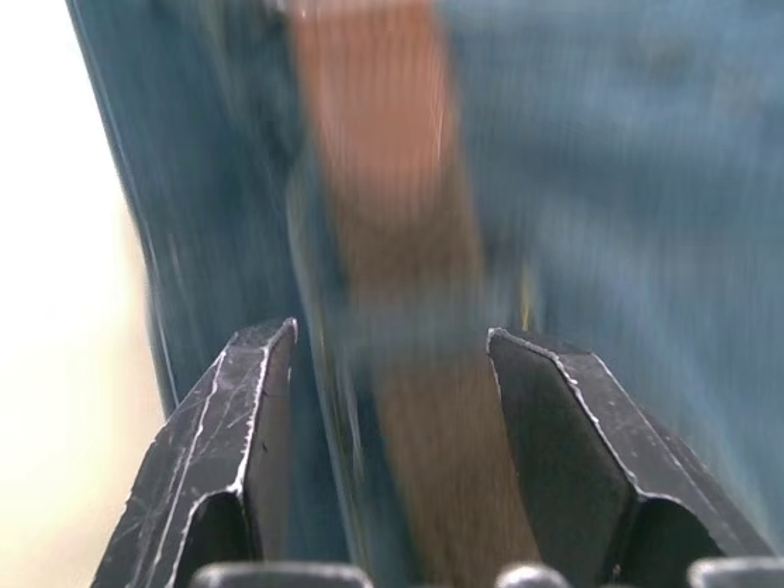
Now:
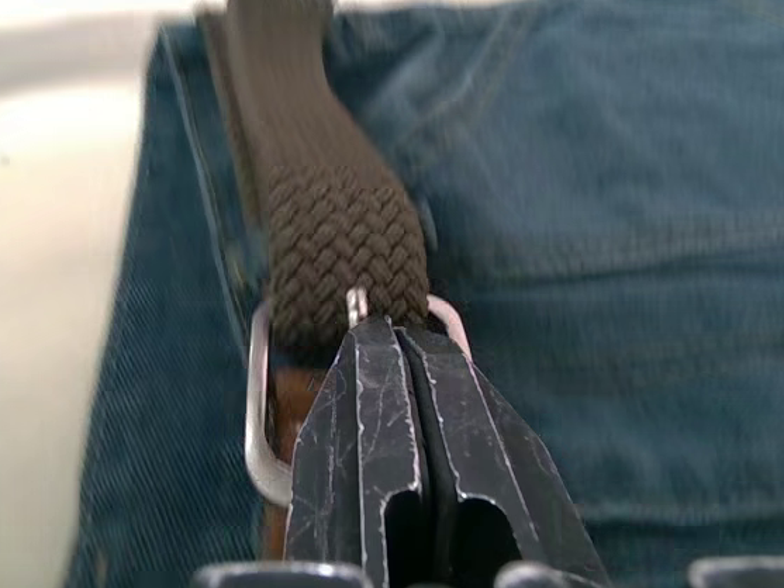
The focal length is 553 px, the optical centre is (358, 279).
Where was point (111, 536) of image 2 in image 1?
[180, 255]
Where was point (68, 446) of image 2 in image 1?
[108, 215]
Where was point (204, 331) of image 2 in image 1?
[195, 112]
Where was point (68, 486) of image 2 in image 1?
[122, 240]
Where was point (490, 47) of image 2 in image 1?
out of view
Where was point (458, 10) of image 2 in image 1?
out of view
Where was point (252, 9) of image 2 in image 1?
out of view
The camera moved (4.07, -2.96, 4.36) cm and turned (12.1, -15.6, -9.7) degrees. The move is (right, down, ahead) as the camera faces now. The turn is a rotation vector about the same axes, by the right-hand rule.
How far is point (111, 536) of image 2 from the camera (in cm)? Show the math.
In image 1: (180, 255)
Lens distortion: small
With the camera's turn undone = (180, 255) rotated by (-12.1, 15.6, 9.7) degrees = (332, 355)
Disparity in x = 332 - 111 = 221 px
Pixels from centre = 332 - 358 = -26 px
Depth = (focal length * move right - pixels from centre * move ahead) / disparity = (553 * 4.07 - (-26) * 4.36) / 221 = (2250.71 - (-113.36)) / 221 = 2364.07 / 221 = 10.7 cm
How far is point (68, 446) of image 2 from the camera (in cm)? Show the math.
In image 1: (108, 215)
Lens distortion: small
With the camera's turn undone = (108, 215) rotated by (-12.1, 15.6, 9.7) degrees = (278, 307)
Disparity in x = 278 - 68 = 210 px
Pixels from centre = 278 - 358 = -80 px
Depth = (focal length * move right - pixels from centre * move ahead) / disparity = (553 * 4.07 - (-80) * 4.36) / 210 = (2250.71 - (-348.8)) / 210 = 2599.51 / 210 = 12.4 cm
